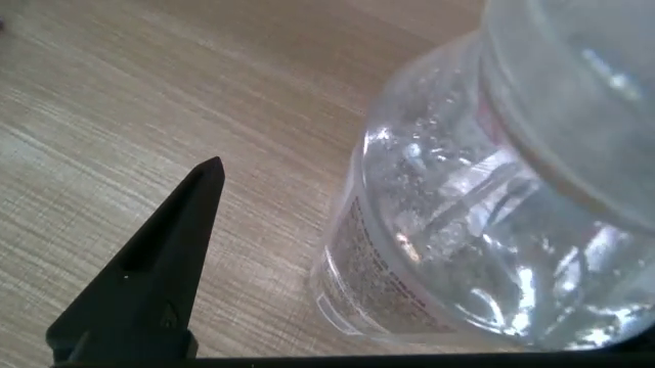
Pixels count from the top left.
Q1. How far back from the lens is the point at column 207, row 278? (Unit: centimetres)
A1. It's about 19.1 cm away.

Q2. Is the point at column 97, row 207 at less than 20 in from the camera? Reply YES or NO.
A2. YES

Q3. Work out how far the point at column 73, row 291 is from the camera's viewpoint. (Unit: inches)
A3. 6.9 in or so.

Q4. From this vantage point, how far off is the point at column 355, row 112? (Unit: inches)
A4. Depth: 9.7 in.

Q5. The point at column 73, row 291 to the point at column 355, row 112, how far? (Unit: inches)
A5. Around 8.0 in.

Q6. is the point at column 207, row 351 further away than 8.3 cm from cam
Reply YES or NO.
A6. YES

